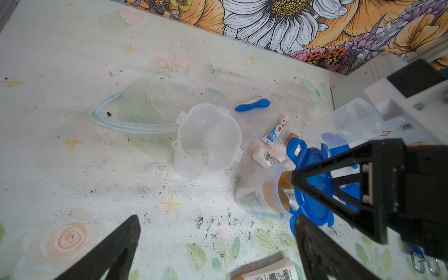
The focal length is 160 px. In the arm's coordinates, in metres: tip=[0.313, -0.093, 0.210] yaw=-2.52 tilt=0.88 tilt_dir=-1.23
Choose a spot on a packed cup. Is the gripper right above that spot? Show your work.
Packed cup: pixel (257, 196)
Spot straight below the gripper: (182, 209)
Error right in the picture ≈ 0.097 m
Error up in the picture ≈ 0.017 m
Picture right, in the arm's axes = (cos(yaw), sin(yaw)) = (cos(-2.52), sin(-2.52)) = (-0.813, -0.582)
Picture up, in the arm's axes = (-sin(yaw), cos(yaw)) = (0.582, -0.813)
Move = error right × picture right + error up × picture up = 0.097 × (-0.813, -0.582) + 0.017 × (0.582, -0.813) = (-0.069, -0.070) m
Target = tip + move = (0.313, -0.093) + (-0.069, -0.070) = (0.244, -0.163) m
Distance to move = √((-0.069)² + (-0.070)²) = 0.098 m
Lined up (within 0.02 m)? 0.098 ≥ 0.02, so no
